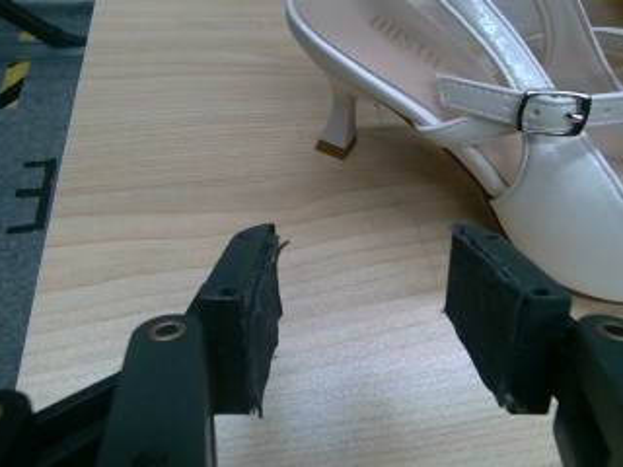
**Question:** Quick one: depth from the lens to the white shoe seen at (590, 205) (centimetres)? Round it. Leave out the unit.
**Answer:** 13

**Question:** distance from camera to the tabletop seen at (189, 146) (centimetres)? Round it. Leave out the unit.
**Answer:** 19

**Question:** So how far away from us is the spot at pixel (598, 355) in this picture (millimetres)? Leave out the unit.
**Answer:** 61

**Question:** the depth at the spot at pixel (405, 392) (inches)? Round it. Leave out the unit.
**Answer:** 6

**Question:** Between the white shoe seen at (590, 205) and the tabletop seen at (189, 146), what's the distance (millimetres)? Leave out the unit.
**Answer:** 161

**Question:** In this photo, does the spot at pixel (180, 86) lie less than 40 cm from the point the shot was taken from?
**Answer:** Yes.

